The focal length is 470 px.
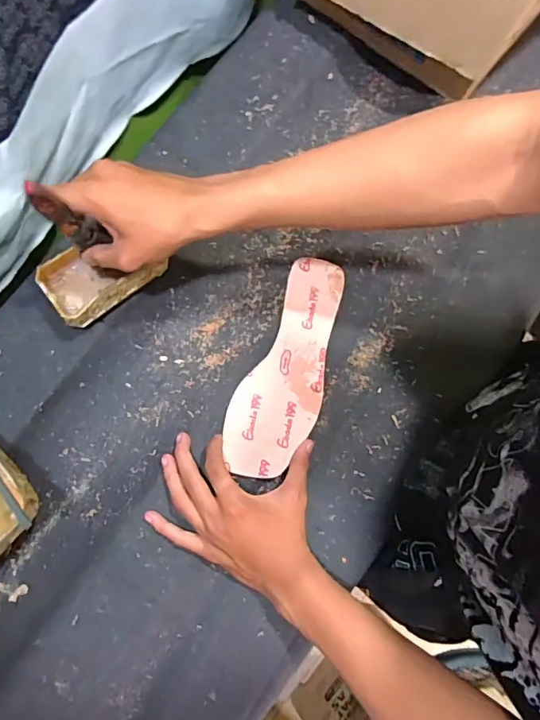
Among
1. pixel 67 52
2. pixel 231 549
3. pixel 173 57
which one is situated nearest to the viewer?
pixel 231 549

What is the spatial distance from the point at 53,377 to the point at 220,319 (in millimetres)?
191

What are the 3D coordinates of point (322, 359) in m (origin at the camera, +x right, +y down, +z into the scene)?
(0.053, 0.001, 0.503)

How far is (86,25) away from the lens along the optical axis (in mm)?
630

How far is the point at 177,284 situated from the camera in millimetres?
521

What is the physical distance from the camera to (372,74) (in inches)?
25.03

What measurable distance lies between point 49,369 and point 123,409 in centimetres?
8.7

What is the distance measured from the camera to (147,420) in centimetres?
49.0

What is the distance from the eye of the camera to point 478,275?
0.559m

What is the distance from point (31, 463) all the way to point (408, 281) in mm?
452

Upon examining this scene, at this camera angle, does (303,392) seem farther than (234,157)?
No

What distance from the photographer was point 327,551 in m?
0.470

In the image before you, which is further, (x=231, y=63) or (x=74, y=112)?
(x=74, y=112)

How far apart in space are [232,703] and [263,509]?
191 mm

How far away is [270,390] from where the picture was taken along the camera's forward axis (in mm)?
487

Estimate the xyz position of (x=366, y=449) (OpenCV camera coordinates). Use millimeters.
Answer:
(97, 94, 496)

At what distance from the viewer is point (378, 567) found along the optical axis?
48.1 cm

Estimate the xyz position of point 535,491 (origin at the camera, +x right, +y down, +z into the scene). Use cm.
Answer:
(15.4, 7.8, 29.1)

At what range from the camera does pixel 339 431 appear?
0.498 meters

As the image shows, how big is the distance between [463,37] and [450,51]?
15 millimetres

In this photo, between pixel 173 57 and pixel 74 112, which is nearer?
pixel 74 112

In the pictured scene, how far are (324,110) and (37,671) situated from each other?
0.697 meters

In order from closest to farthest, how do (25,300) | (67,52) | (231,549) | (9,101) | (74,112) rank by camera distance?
(231,549) < (25,300) < (9,101) < (67,52) < (74,112)
